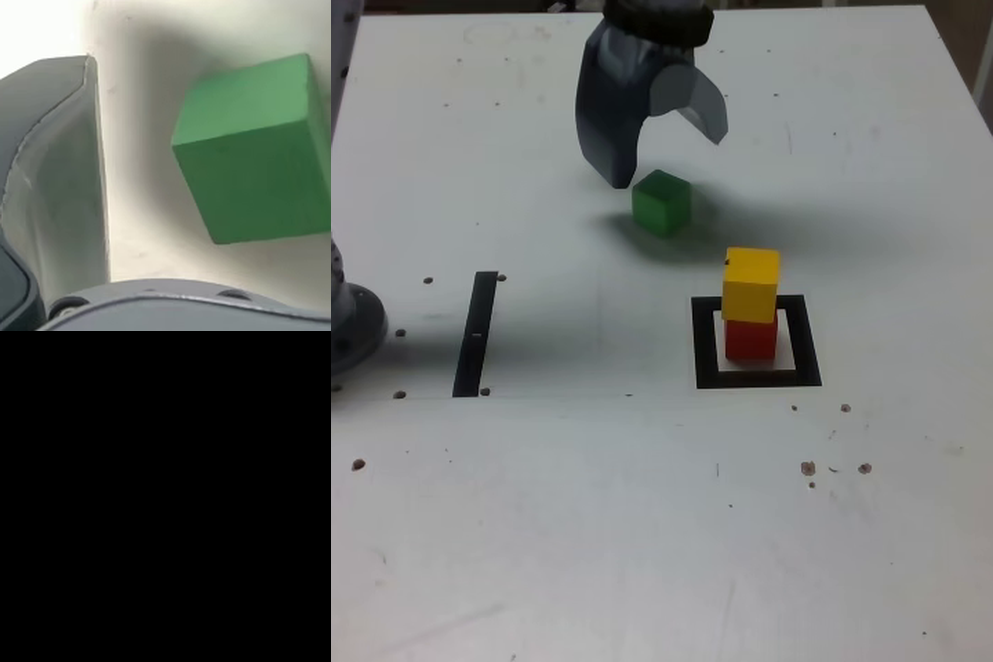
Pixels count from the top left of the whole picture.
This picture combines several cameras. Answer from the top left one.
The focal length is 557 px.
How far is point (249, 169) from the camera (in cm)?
15.8
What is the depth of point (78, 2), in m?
0.192
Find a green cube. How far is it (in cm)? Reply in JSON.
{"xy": [260, 148], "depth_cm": 15.4}
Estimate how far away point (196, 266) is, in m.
0.242
